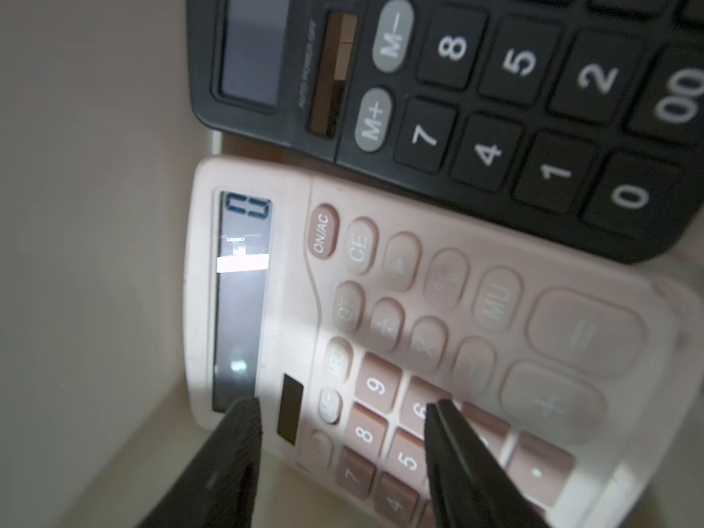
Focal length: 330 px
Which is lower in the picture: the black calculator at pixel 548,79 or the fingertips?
The fingertips are lower in the picture.
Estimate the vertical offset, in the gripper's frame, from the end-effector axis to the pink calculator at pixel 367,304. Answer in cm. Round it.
You'd move 2 centimeters up.
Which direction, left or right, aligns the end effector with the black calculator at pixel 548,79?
Right for the black calculator at pixel 548,79.
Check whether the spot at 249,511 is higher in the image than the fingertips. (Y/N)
N.
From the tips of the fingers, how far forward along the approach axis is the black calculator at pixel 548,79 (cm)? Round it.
I'd say 2 centimeters.
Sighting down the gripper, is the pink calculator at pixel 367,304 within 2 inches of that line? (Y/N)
Y.
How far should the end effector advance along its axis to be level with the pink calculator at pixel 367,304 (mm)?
22 millimeters ahead.
